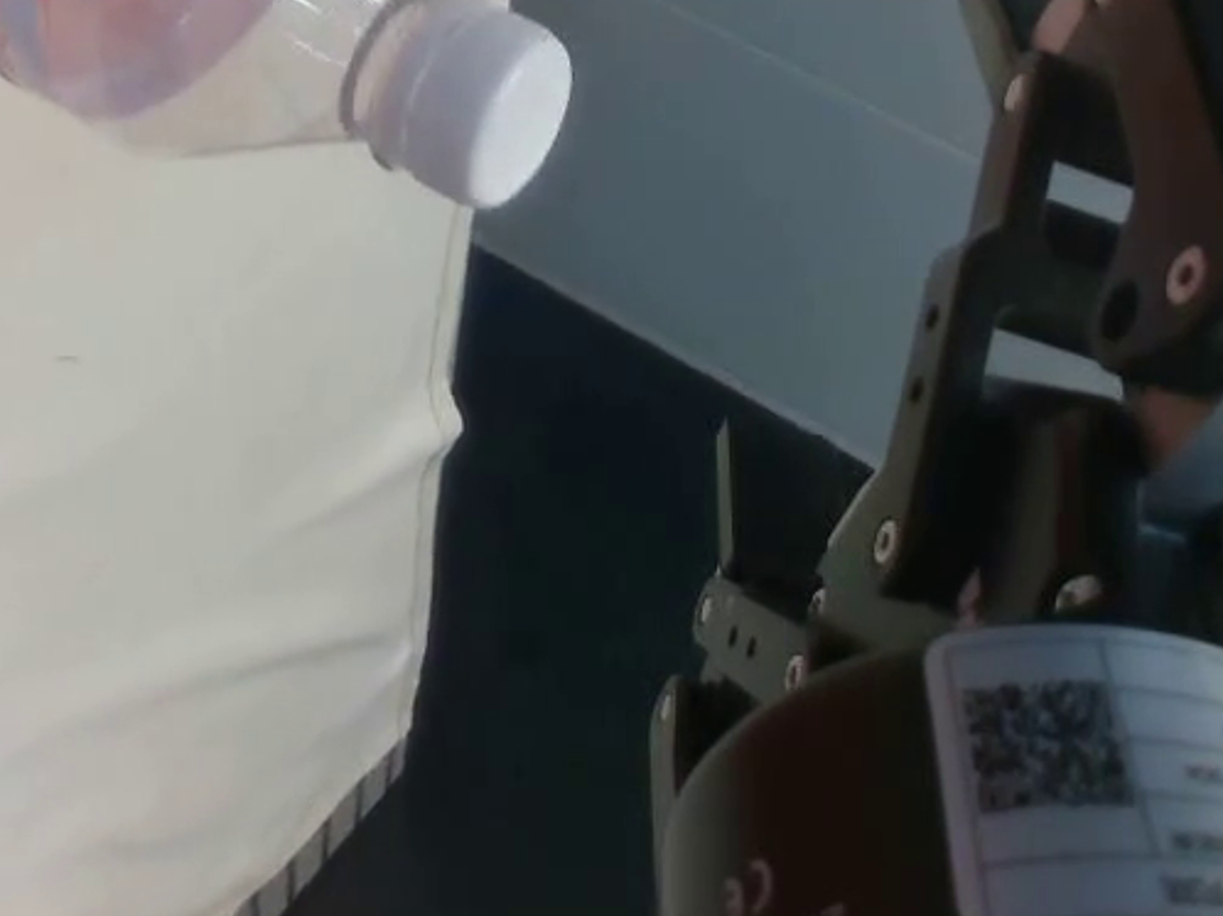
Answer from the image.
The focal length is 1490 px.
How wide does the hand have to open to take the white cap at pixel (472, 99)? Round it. around 3 cm
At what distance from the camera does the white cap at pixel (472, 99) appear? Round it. around 23 cm
